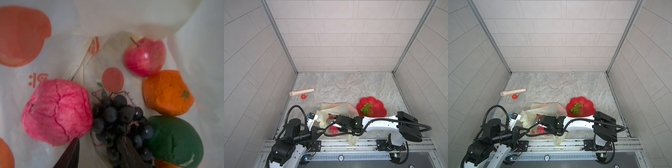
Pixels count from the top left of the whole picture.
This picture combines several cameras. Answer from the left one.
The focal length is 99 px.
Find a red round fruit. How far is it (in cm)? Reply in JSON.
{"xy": [144, 57], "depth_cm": 16.0}
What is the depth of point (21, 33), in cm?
14.2
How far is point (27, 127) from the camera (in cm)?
9.5
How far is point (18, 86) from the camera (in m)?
0.137
